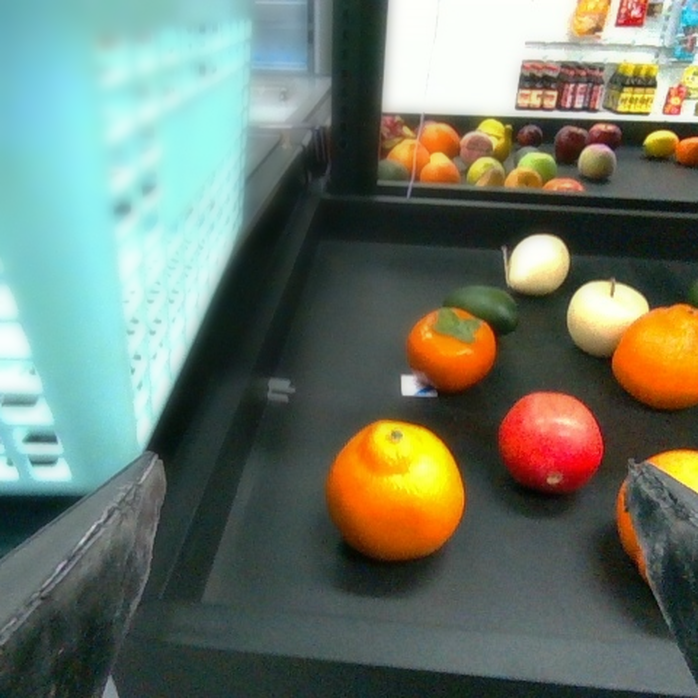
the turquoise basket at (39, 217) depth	17.2 cm.
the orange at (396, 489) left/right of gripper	Right.
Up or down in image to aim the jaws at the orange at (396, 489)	Down.
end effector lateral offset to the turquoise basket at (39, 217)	9.9 cm to the left.
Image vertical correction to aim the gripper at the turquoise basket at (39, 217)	Up.
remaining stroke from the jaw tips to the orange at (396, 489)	21.9 cm.
